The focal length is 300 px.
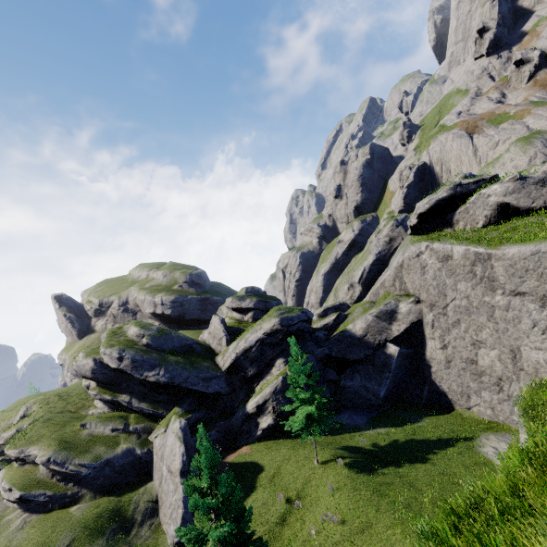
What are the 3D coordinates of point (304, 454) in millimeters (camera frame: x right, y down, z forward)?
(2831, 16292, 26054)

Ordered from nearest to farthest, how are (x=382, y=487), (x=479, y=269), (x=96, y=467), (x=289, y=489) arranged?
(x=382, y=487)
(x=289, y=489)
(x=479, y=269)
(x=96, y=467)

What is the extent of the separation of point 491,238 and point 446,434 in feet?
58.4

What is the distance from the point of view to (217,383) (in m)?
32.7

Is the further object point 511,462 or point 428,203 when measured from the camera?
point 428,203

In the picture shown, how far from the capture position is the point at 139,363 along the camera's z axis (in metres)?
32.3

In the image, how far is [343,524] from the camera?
60.0 ft

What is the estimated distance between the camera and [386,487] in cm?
2022

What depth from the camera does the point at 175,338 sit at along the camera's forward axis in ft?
118

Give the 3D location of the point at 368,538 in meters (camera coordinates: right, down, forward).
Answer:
(5.65, 15.70, 17.02)

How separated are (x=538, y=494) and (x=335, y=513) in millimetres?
17003

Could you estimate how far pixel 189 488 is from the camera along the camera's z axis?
1349 centimetres

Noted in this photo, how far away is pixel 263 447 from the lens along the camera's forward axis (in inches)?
1146

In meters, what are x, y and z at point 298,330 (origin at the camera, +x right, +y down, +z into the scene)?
(2.75, 6.32, 32.20)

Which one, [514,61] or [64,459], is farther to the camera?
[514,61]

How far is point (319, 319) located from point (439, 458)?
20490 millimetres

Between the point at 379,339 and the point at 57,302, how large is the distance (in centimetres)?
6760

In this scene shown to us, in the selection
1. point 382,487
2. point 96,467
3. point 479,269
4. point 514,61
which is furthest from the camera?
point 514,61

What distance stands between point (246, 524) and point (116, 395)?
26527 mm

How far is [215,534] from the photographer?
11.8 metres

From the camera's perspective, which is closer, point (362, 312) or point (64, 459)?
point (64, 459)

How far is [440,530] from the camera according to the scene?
7.26 m

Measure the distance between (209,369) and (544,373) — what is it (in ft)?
99.3
